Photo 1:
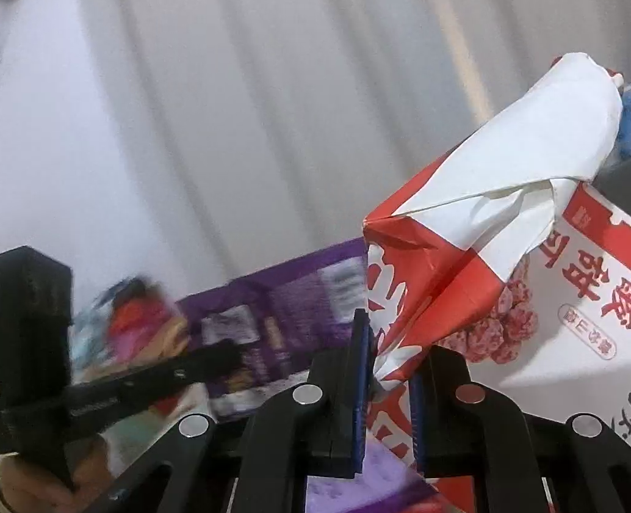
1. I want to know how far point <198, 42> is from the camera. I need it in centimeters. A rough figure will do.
approx. 107 cm
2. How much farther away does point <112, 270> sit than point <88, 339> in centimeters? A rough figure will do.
approx. 24 cm
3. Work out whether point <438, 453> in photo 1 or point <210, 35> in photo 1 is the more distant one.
point <210, 35> in photo 1
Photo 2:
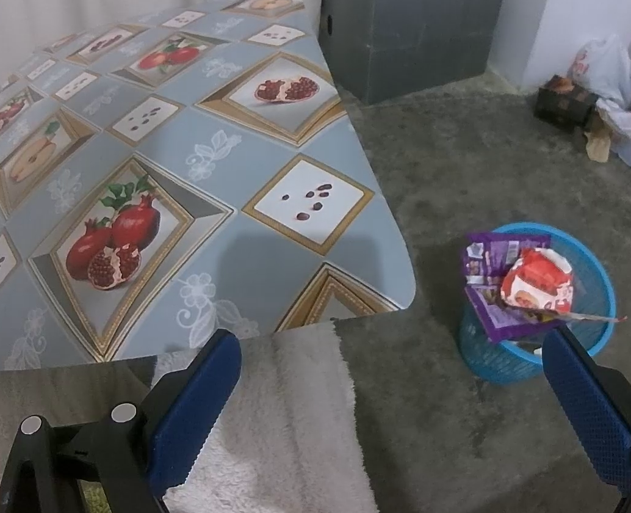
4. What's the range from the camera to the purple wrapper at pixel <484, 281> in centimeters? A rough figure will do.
approx. 46 cm
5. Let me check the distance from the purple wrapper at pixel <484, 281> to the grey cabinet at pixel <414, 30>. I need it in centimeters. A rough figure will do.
approx. 78 cm
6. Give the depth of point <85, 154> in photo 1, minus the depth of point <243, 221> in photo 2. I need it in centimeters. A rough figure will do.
97 cm
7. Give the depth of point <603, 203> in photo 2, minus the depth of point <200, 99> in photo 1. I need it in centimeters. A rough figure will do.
-40 cm
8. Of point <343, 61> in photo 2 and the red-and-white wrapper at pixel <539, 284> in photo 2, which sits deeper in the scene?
point <343, 61> in photo 2
